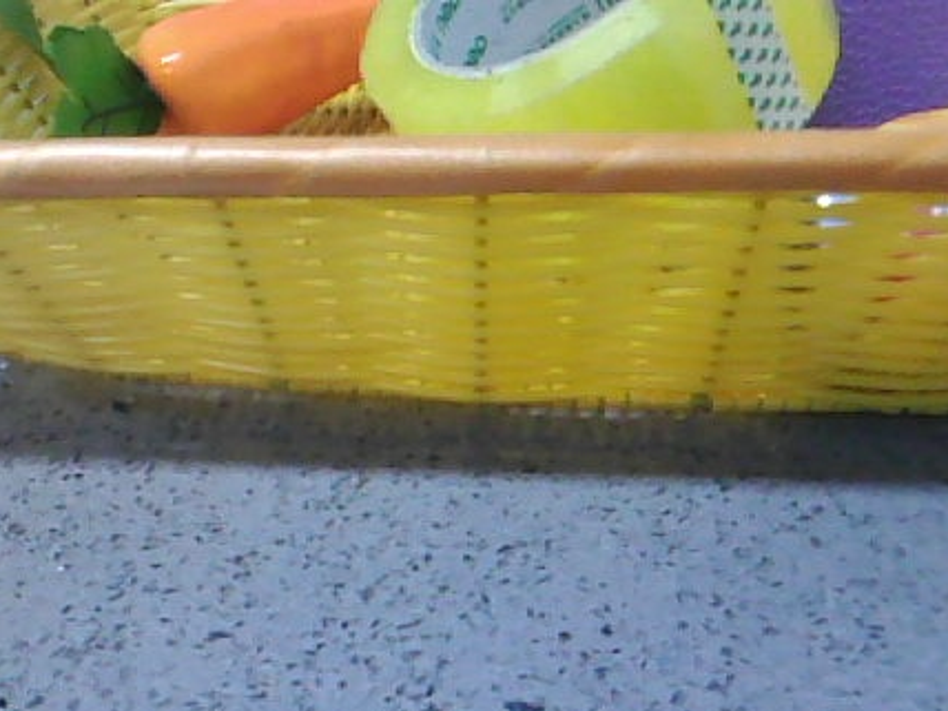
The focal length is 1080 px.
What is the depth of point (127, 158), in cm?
17.7
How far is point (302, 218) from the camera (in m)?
0.187
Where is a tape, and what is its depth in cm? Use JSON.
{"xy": [592, 58], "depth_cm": 23.2}
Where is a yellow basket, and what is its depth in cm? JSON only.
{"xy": [479, 289], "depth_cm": 20.3}
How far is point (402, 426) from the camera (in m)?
0.241
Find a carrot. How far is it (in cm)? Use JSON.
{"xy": [260, 58], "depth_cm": 33.1}
